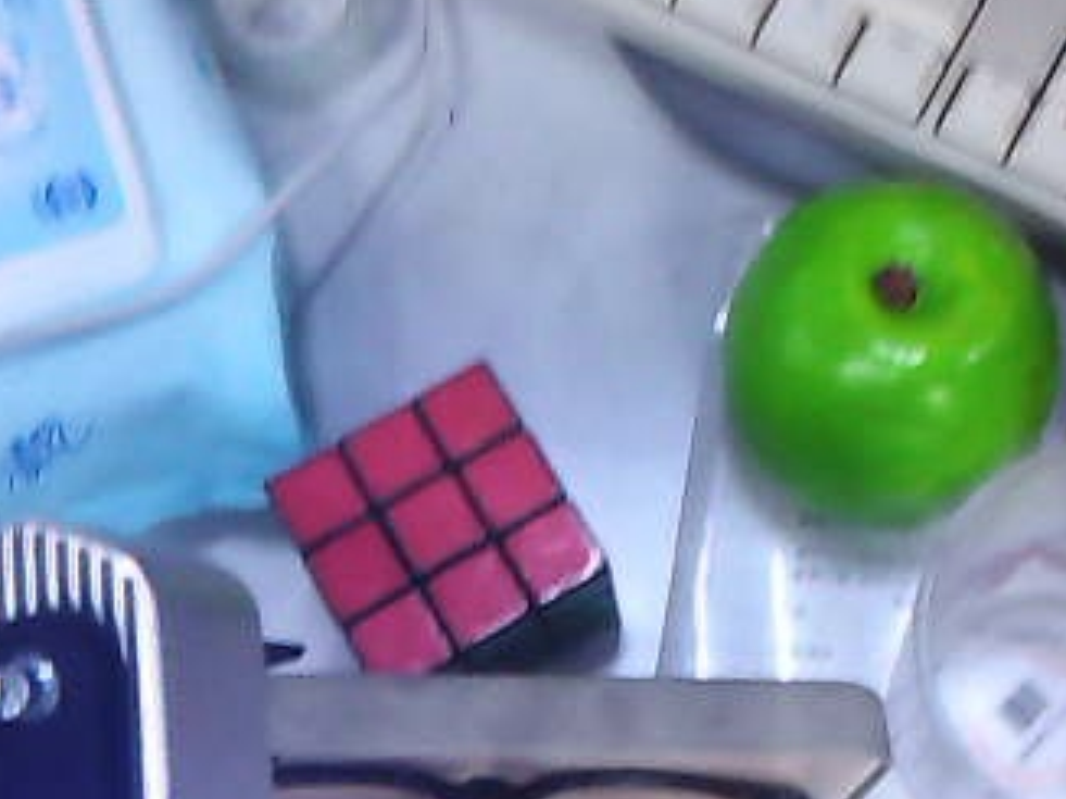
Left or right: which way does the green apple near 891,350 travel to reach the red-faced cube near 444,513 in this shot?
left
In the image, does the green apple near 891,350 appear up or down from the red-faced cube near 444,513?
up
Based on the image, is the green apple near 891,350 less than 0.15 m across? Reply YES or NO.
YES
